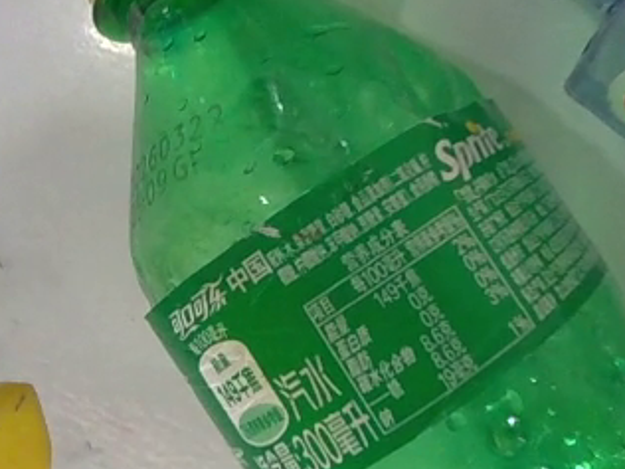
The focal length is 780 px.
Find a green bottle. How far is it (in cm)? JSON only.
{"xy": [394, 319], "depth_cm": 9.1}
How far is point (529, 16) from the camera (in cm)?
15.0
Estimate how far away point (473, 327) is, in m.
0.09
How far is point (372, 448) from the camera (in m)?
0.09
